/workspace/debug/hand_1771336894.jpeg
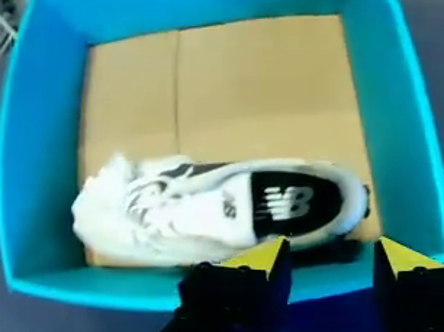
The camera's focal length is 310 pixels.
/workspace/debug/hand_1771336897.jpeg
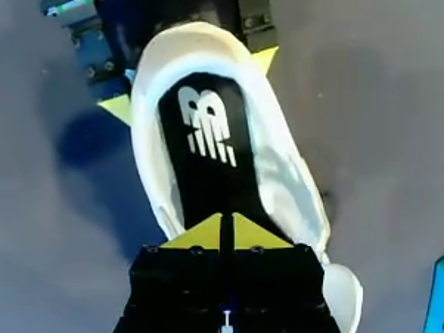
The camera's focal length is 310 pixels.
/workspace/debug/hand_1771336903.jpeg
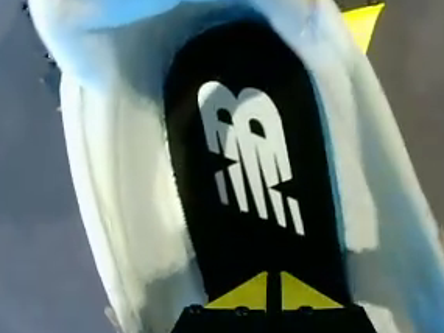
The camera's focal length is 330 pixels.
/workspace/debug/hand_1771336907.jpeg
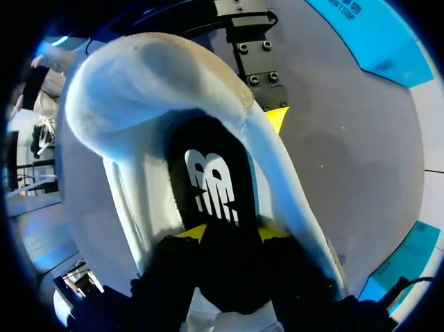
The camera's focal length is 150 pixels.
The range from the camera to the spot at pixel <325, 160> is 13 centimeters.
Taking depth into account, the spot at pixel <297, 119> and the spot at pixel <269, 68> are 8 centimeters apart.
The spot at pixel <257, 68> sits 6 centimeters from the camera.
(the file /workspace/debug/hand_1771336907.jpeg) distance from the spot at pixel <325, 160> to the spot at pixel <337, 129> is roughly 4 centimeters
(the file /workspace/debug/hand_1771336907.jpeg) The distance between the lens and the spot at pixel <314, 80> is 12 centimeters.
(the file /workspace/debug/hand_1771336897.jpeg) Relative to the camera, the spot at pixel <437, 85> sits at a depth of 27 centimeters.
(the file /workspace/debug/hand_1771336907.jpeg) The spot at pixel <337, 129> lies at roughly 13 centimeters from the camera.
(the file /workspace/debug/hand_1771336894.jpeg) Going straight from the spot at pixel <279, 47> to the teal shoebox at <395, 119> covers 18 centimeters.
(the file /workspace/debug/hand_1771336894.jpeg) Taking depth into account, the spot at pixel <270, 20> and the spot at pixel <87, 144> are 28 centimeters apart.
